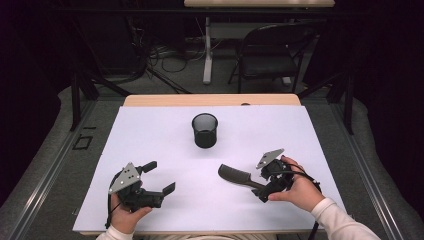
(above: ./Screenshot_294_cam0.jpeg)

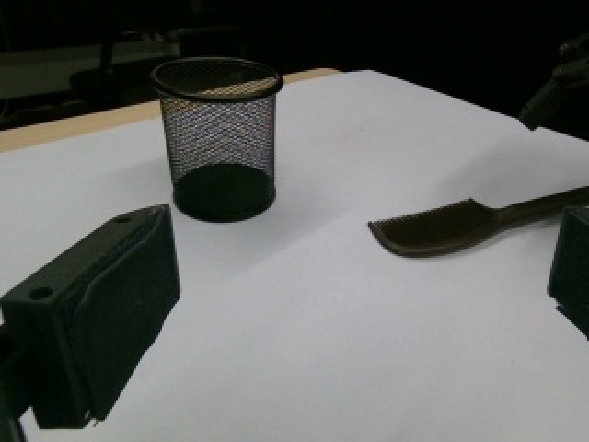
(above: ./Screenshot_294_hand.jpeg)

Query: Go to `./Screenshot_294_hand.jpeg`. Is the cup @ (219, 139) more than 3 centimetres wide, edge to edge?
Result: Yes
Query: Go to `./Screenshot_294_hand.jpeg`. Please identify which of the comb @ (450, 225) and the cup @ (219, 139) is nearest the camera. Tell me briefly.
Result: Closer: the cup
